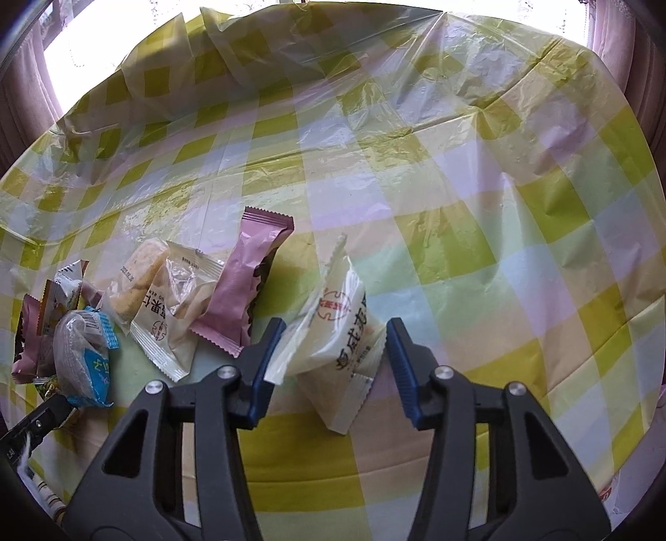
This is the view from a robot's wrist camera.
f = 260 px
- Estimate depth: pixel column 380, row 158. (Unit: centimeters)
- 21.1cm
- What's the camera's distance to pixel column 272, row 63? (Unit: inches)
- 12.1in
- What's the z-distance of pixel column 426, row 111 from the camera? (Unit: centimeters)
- 22.3cm
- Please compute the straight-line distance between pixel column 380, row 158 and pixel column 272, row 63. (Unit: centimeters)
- 27.8cm
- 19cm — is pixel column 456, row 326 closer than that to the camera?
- Yes
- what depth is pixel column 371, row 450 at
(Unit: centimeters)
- 9.4cm
